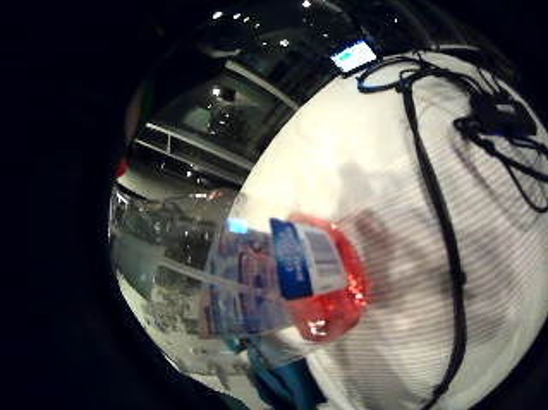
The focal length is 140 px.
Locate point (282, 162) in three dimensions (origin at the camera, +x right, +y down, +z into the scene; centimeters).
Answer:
(1.9, -11.5, 37.3)

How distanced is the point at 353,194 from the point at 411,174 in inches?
2.86

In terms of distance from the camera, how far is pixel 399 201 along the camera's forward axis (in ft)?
0.30

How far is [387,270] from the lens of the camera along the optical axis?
3.28 inches

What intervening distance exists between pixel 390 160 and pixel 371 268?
11.9 centimetres

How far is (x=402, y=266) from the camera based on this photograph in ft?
0.24

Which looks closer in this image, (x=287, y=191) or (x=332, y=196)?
(x=332, y=196)

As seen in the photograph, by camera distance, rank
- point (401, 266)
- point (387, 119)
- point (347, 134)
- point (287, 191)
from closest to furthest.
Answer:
1. point (401, 266)
2. point (387, 119)
3. point (347, 134)
4. point (287, 191)

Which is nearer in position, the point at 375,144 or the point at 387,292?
the point at 387,292

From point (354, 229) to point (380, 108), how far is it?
0.19m

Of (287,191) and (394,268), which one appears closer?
(394,268)

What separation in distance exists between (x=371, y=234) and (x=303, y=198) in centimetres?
13.9

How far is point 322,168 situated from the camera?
0.21 meters

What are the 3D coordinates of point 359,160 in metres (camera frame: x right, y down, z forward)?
(0.106, -0.059, 0.151)

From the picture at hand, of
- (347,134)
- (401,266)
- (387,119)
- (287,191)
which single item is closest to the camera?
(401,266)

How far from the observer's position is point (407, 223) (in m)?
0.08

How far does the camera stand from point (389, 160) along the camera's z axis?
0.11 m

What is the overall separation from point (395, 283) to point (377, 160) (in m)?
0.14

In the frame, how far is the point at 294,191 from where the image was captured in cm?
26.6

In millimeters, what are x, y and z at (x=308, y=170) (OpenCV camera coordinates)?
(61, -63, 249)

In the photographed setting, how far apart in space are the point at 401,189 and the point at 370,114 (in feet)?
0.49

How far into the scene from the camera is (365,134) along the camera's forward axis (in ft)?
0.50

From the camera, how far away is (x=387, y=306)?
6.9cm
